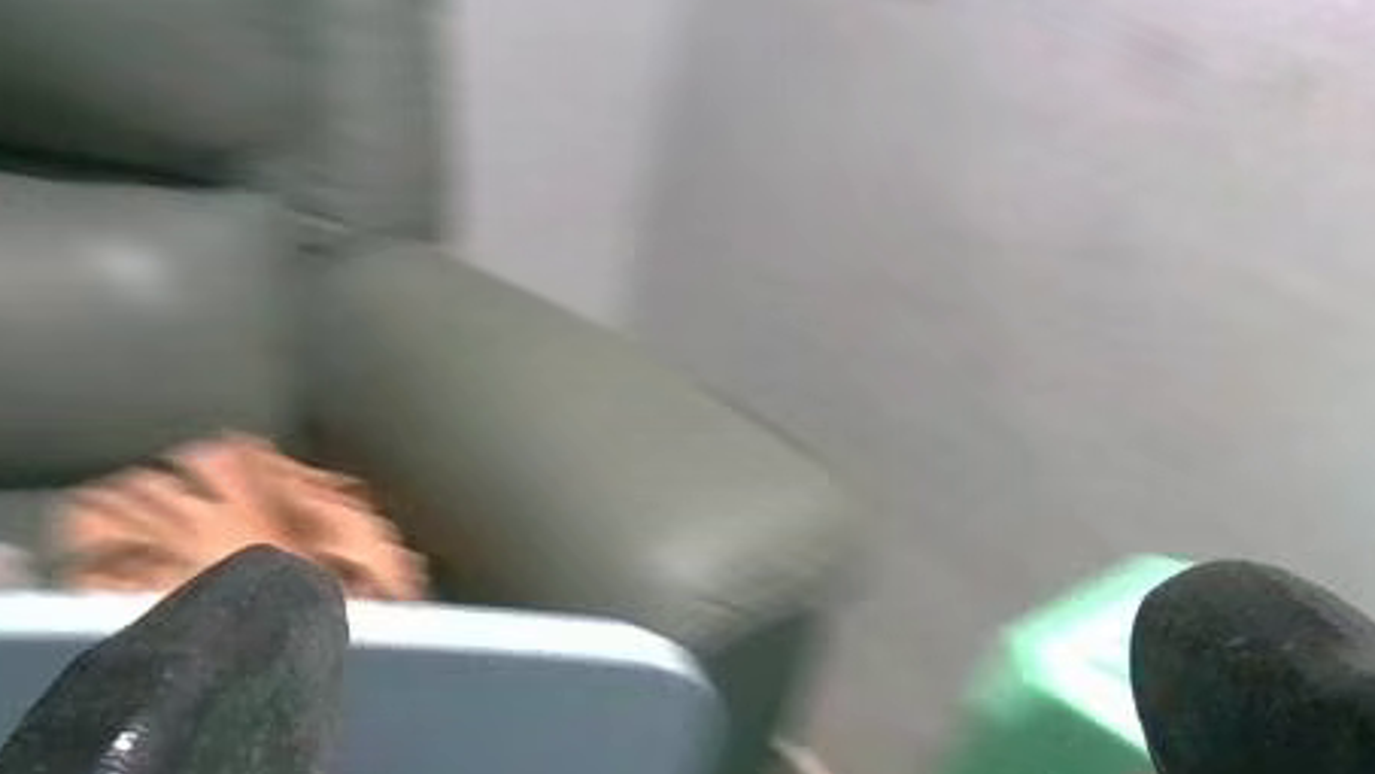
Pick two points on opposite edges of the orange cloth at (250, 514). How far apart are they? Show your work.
True size: about 22.1 cm
Opposite edges: (56, 509), (387, 519)
Size in pixels = sqrt((387 - 56)^2 + (519 - 509)^2) = 331 px
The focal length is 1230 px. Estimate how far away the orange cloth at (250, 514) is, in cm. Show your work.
Depth = focal length * true size / size in pixels = 1230 * 22.1 / 331 = 82.1 cm
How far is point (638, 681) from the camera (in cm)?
49.5
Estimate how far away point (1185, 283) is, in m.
0.91
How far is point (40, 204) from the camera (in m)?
0.92
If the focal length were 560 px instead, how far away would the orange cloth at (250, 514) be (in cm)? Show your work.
Depth = focal length * true size / size in pixels = 560 * 22.1 / 331 = 37.4 cm
